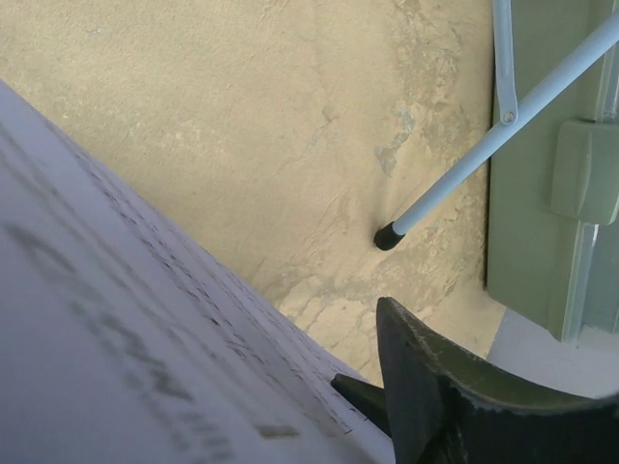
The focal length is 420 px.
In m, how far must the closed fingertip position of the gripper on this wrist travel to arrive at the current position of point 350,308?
0.25

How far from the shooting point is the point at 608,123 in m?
0.34

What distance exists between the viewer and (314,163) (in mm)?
315

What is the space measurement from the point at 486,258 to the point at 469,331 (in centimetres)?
10.4

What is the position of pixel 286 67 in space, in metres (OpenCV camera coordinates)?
(-0.015, -0.110, 0.278)

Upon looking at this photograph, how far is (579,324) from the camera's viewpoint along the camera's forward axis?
44.1 centimetres

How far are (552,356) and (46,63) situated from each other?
2.226 feet

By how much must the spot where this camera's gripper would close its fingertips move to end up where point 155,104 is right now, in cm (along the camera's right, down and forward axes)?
(-8.3, -9.6, 8.7)

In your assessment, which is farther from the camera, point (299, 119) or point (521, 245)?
point (521, 245)

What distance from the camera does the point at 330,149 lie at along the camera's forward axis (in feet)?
1.05

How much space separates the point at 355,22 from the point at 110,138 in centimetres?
19.0

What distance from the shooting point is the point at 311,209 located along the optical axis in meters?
0.33

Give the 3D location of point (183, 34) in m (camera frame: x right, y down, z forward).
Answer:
(-0.071, -0.111, 0.234)

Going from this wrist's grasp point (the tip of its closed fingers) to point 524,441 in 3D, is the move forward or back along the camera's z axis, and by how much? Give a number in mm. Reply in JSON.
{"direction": "back", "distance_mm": 101}

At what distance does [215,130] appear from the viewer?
0.26 meters

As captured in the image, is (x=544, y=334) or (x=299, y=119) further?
(x=544, y=334)

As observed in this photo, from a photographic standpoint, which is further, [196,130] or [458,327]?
[458,327]

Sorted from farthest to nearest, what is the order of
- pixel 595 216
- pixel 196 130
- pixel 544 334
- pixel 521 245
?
pixel 544 334, pixel 521 245, pixel 595 216, pixel 196 130

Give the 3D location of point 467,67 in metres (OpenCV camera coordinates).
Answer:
(0.151, -0.158, 0.394)

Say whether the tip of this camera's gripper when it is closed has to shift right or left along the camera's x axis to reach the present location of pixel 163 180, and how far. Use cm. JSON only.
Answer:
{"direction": "left", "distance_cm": 8.3}

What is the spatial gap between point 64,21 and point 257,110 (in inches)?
4.47

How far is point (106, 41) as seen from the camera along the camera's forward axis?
0.21 meters

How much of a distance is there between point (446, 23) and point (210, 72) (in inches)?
8.96

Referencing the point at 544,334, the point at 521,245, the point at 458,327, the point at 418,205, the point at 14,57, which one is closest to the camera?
the point at 14,57

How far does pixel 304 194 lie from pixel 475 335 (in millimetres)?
379

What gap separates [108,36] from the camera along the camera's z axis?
0.699 ft

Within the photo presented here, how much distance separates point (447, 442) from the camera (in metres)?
0.07
